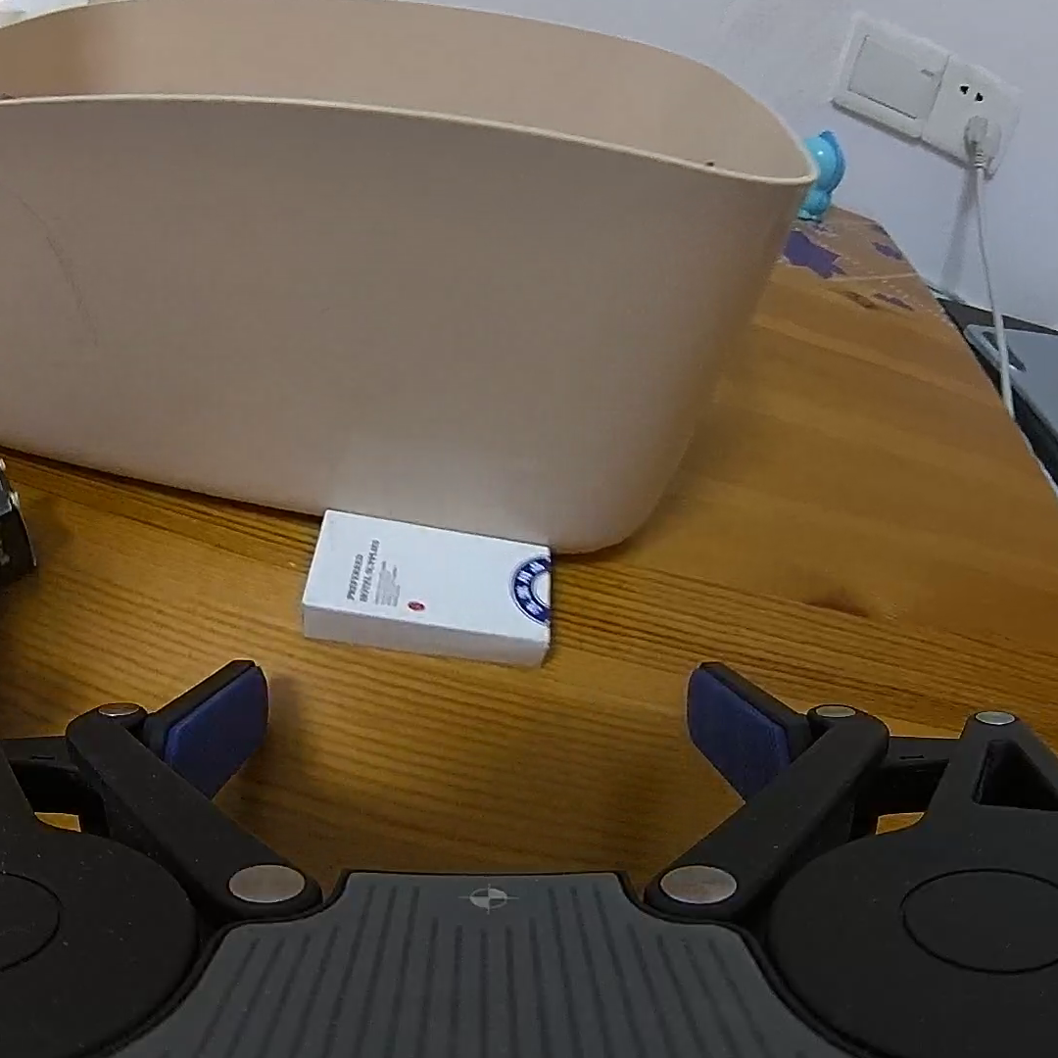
End to end, the white box at (391, 585) spans about 5.8 centimeters.
Relative to the camera, the white box at (391, 585) sits at a depth of 17.2 centimeters.
